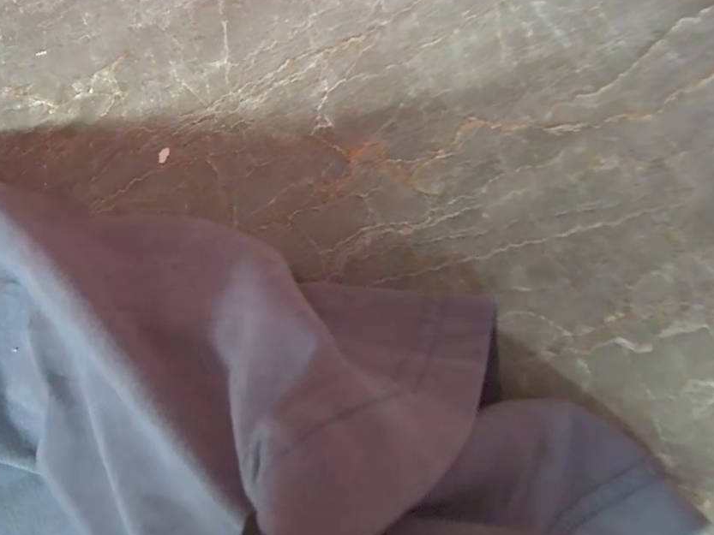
Along the camera's viewing axis, pixel column 195, row 127 is 0.268 m out.
The photo places pixel column 521, row 333 at a depth of 0.238 m.
From pixel column 521, row 333 to pixel column 195, row 127 it is 0.168 m.
distance from pixel column 551, row 235 to pixel column 537, row 372 is roughly 0.050 m
The camera is separated from pixel column 528, row 117 by 0.250 m.
As far as I can tell, pixel column 606, row 309 is 0.236 m from the camera.
The straight-line distance between pixel column 606, row 309 and pixel column 528, row 117 is 0.078 m.
